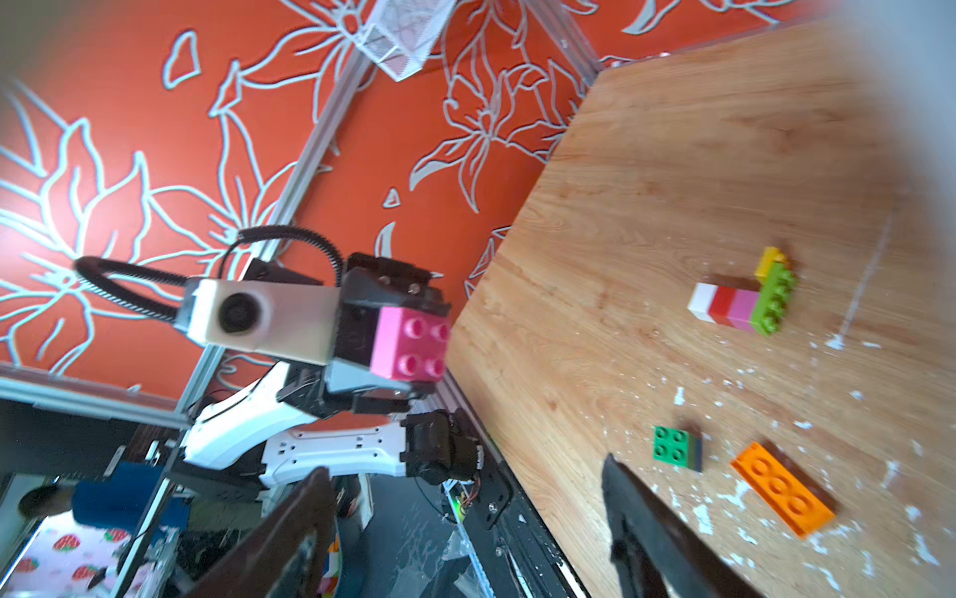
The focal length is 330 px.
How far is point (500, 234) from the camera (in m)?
0.84
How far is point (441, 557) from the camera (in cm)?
55.4
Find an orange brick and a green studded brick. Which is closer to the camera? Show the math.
Orange brick: pixel (804, 514), depth ~ 27.2 cm
Green studded brick: pixel (768, 312), depth ~ 33.2 cm
Depths: 27.2 < 33.2
Closer to the camera: orange brick
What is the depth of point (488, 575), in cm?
47.6
